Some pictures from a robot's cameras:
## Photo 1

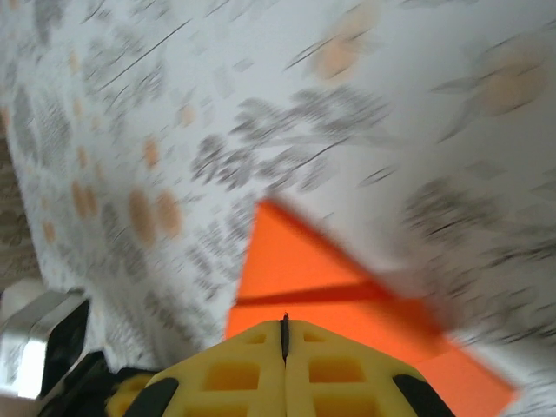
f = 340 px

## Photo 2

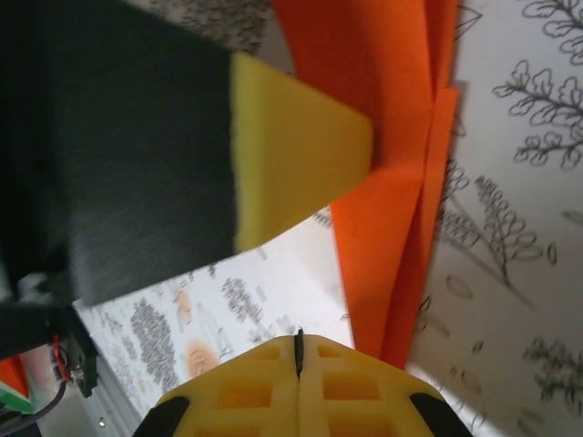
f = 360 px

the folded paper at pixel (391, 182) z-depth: 86 mm
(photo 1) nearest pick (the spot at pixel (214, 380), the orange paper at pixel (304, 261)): the spot at pixel (214, 380)
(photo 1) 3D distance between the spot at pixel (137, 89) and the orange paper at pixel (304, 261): 148 mm
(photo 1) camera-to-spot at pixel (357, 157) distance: 105 mm
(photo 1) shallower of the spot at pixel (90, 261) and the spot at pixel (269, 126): the spot at pixel (269, 126)
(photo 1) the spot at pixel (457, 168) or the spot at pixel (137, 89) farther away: the spot at pixel (137, 89)
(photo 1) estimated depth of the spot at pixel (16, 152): 541 mm
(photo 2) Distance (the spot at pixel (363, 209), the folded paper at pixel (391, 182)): 11 mm
